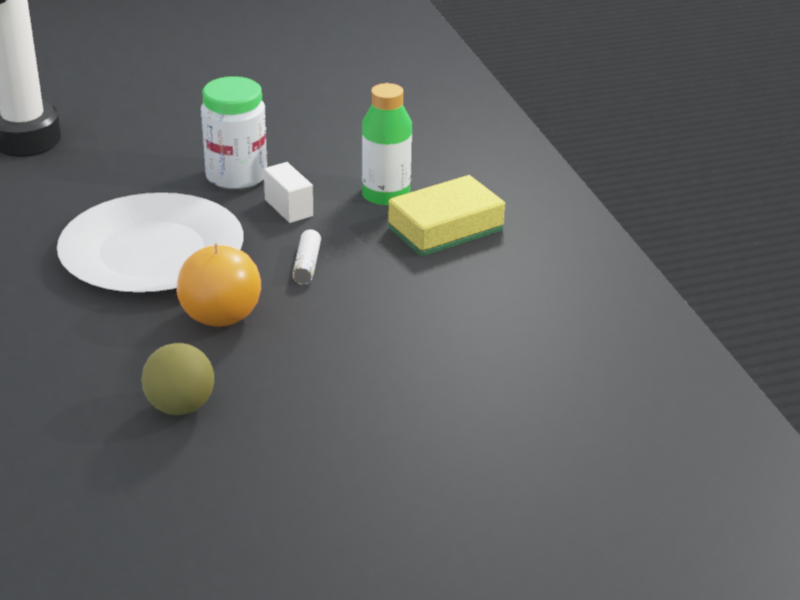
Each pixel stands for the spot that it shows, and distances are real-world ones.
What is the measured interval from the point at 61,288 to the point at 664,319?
541 mm

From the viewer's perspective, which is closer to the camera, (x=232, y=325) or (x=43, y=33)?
(x=232, y=325)

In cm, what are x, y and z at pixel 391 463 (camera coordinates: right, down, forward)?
(-0.7, 12.5, 105.6)

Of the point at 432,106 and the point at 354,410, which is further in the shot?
the point at 432,106

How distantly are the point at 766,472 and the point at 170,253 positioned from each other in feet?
1.881

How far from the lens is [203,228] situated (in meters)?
1.316

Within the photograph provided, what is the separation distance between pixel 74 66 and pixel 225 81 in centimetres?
33.3

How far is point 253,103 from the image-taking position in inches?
52.88

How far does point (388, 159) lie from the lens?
4.405 feet

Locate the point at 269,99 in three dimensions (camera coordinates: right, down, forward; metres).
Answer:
(-0.148, -0.227, 1.557)

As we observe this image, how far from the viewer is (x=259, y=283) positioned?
1.187m

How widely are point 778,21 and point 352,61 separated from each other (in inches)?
100.08

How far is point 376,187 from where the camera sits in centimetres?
136.3

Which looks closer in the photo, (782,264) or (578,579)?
(578,579)

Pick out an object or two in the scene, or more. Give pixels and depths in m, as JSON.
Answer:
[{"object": "ball", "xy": [177, 379], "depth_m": 1.063}, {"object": "bottle", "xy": [386, 146], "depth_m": 1.334}]

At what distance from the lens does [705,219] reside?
298.5 cm

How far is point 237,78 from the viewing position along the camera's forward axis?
1373 millimetres

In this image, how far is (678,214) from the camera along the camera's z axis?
9.842ft
